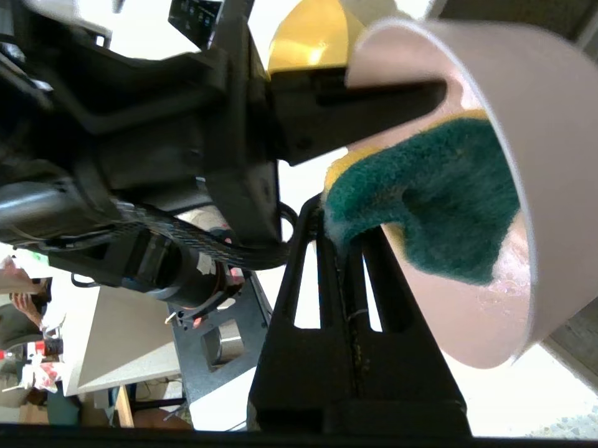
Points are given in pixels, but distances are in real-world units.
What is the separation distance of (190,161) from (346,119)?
0.07 m

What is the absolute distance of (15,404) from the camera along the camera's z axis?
11.323ft

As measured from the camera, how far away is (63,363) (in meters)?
1.50

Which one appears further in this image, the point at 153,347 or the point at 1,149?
the point at 153,347

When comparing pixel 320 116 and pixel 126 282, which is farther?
pixel 126 282

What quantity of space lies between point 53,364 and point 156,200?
1.66 m

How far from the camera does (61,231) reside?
0.643 feet

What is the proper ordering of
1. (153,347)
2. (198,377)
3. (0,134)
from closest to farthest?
(0,134) < (198,377) < (153,347)

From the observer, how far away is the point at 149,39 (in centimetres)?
84.9

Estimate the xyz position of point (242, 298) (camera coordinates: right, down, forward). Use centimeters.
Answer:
(-7.9, 10.4, 55.5)

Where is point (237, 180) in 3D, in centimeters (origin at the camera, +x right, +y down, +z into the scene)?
(-2.1, -1.5, 13.8)

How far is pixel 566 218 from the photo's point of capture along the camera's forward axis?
100mm

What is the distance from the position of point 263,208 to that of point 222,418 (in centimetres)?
42.2

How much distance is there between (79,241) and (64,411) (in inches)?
121.66

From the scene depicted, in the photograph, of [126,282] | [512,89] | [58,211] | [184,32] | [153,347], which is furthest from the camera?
[153,347]

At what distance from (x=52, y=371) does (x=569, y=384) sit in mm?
1698

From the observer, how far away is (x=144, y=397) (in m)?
1.97

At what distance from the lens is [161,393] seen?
6.967 ft

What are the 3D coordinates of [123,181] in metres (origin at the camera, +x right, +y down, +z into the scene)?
(-0.074, -0.018, 0.167)

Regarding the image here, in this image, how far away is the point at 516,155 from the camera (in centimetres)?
9.4

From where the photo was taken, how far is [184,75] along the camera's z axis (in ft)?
0.51

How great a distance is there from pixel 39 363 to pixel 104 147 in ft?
5.42
